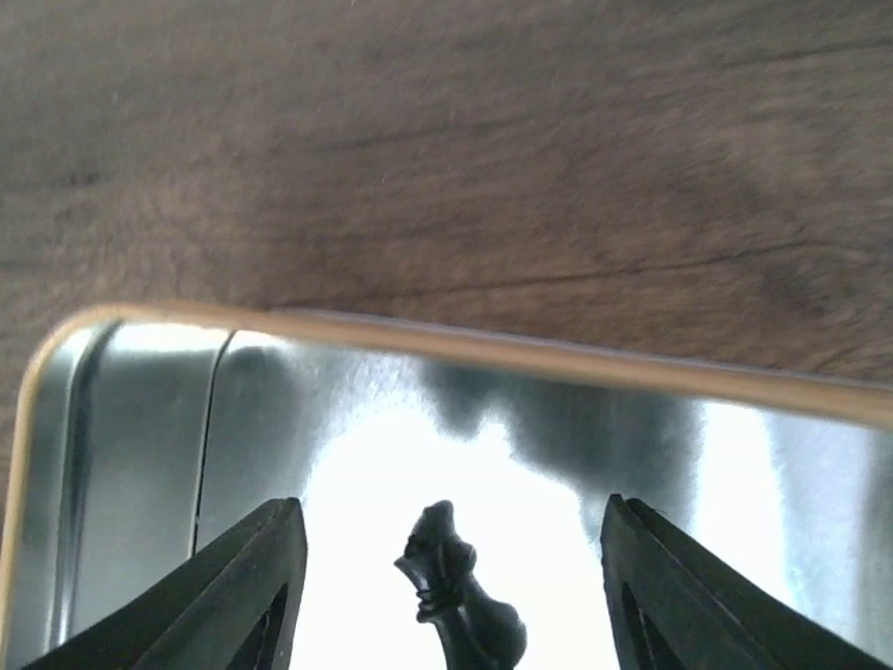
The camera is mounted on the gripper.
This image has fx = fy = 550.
- what move, relative to the hand itself, reaches the small black pawn at (482, 631)
- 0.7 centimeters to the right, 4.6 centimeters down, 1.5 centimeters forward.
